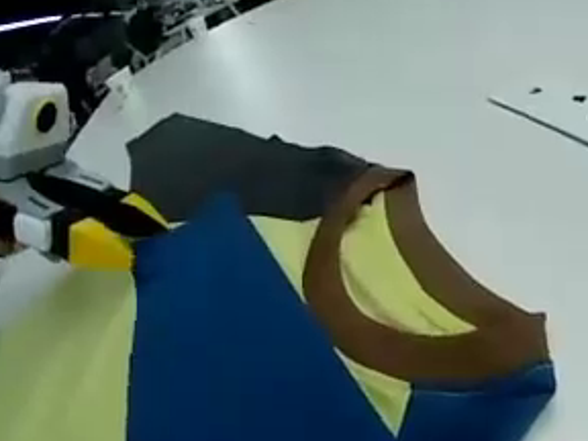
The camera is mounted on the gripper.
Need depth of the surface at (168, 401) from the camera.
About 0.179 m.

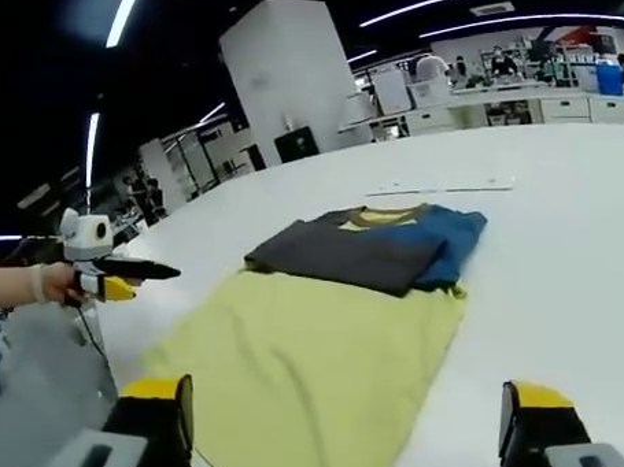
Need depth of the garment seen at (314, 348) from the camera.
About 0.248 m.

